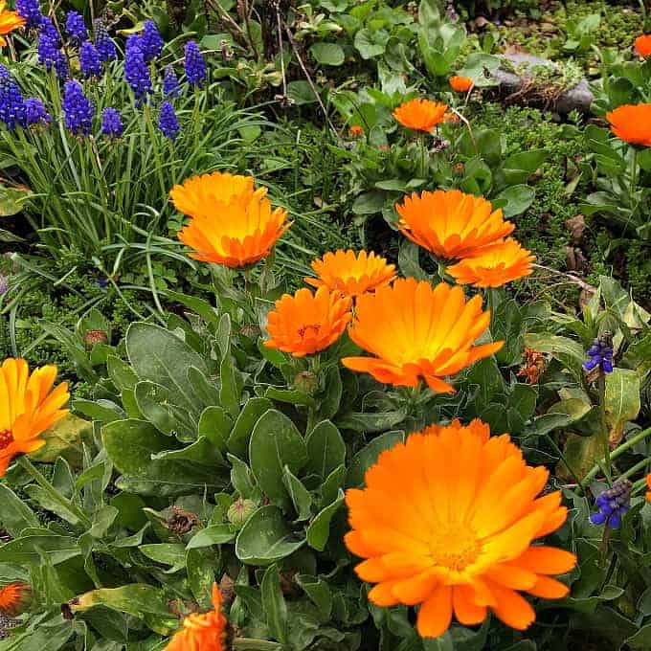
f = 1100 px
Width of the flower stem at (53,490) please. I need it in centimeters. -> about 0.3 centimeters
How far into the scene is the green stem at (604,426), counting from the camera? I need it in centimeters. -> about 44.8 centimeters
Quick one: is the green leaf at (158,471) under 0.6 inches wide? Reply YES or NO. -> NO
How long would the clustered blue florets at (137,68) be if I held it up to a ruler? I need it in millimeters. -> about 38 millimeters
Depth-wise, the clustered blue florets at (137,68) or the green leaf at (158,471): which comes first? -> the green leaf
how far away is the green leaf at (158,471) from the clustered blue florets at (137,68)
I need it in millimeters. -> about 260 millimeters
